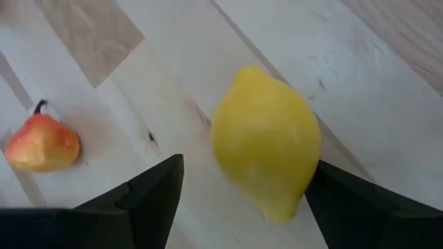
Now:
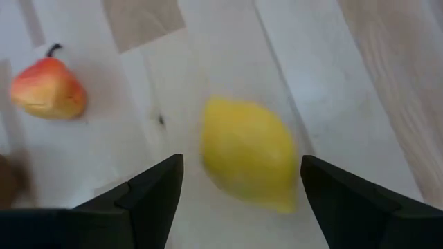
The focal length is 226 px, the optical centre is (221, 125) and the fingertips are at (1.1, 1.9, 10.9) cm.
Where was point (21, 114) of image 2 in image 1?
[34, 174]
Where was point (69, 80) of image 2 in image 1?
[57, 129]
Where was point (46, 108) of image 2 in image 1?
[40, 162]
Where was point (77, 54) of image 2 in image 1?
[62, 104]
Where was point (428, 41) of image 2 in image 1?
out of view
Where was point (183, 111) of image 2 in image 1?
[169, 120]
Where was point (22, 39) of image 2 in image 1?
[13, 106]
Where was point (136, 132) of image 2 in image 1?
[133, 157]
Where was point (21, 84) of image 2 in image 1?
[14, 147]
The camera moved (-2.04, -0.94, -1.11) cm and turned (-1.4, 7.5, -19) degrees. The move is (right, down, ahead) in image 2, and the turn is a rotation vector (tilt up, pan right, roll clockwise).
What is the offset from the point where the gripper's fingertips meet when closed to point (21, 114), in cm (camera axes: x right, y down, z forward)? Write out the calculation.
Match in image 1: (34, 174)
Lens distortion: small
Corrected for the turn = (34, 174) rotated by (1.4, -7.5, 19) degrees = (-27, 97)
Disparity in x = -27 - 21 = -48 px
Pixels from centre = -27 - 221 = -248 px
Depth = (focal length * move right - pixels from centre * move ahead) / disparity = (226 * (-2.04) - (-248) * (-1.11)) / (-48) = (-461.04 - 275.28) / (-48) = -736.32 / (-48) = 15.3 cm
Right of the camera ≈ -13.7 cm
Down from the camera ≈ -0.8 cm
From the fingertips = (right, down, depth) - fingertips = (-13.7, -0.8, 15.3) - (1.1, 1.9, 10.9) = (-14.8, -2.7, 4.4) cm
Between the fingers? no
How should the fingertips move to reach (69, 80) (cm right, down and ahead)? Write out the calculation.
Match in image 1: (57, 129)
Lens distortion: small
Corrected for the turn = (57, 129) rotated by (1.4, -7.5, 19) degrees = (17, 59)
Disparity in x = 17 - 69 = -52 px
Pixels from centre = 17 - 221 = -204 px
Depth = (focal length * move right - pixels from centre * move ahead) / disparity = (226 * (-2.04) - (-204) * (-1.11)) / (-52) = (-461.04 - 226.44) / (-52) = -687.48 / (-52) = 13.2 cm
Right of the camera = (x - centre x) * depth / focal length = (69 - 221) * 13.2 / 226 = -8.9 cm
Down from the camera = (y - centre y) * depth / focal length = (80 - 125) * 13.2 / 226 = -2.6 cm
From the fingertips = (right, down, depth) - fingertips = (-8.9, -2.6, 13.2) - (1.1, 1.9, 10.9) = (-10.0, -4.5, 2.3) cm
Between the fingers? no
